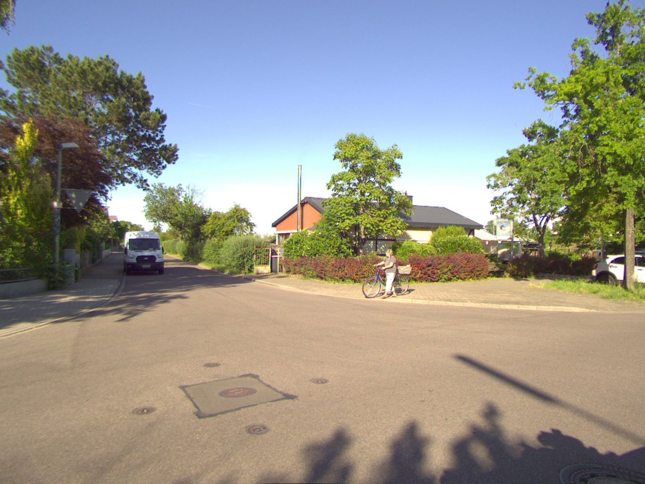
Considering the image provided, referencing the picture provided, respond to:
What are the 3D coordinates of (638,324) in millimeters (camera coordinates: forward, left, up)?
(9129, -6986, -1763)

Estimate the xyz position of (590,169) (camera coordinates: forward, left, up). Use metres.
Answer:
(15.93, -10.36, 2.69)

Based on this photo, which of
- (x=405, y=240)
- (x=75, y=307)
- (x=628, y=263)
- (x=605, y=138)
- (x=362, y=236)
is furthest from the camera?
(x=362, y=236)

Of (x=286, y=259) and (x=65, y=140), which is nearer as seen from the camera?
(x=65, y=140)

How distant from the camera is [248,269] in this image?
24.3m

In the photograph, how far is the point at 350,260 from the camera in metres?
17.5

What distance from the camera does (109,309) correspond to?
9123mm

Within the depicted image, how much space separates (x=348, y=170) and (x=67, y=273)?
15754mm

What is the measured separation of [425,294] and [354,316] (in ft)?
17.7

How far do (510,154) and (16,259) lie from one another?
17806 millimetres

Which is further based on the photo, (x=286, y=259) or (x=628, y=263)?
(x=286, y=259)

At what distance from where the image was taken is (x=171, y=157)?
96.3 ft

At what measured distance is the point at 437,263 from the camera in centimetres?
1825

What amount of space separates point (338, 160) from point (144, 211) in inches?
1564

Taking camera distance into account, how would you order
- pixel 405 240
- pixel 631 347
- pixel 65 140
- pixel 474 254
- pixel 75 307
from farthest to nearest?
pixel 405 240 > pixel 474 254 > pixel 65 140 > pixel 75 307 > pixel 631 347

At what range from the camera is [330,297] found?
40.8 ft

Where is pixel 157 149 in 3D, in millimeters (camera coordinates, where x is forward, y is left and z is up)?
(28261, 11956, 6419)

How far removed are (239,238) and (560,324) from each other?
1865 centimetres

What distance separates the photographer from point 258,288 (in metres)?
14.0

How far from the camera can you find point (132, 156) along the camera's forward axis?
1132 inches

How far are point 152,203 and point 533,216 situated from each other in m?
44.8

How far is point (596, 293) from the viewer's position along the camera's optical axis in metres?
14.9

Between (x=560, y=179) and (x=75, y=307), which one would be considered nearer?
(x=75, y=307)
